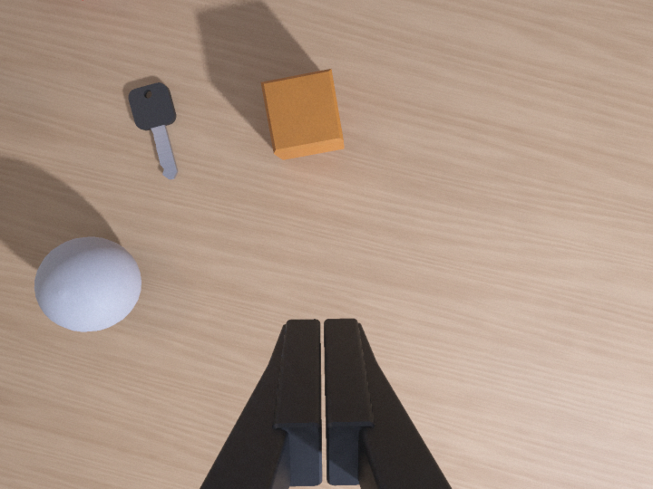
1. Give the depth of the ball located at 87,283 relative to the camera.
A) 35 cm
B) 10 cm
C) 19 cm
C) 19 cm
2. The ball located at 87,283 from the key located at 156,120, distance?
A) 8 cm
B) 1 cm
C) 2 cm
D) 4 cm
A) 8 cm
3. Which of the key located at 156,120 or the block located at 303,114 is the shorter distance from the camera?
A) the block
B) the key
A) the block
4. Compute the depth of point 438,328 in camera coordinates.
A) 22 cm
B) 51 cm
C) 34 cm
A) 22 cm
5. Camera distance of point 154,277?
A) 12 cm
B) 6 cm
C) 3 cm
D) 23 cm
D) 23 cm
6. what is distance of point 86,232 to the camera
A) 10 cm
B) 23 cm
B) 23 cm
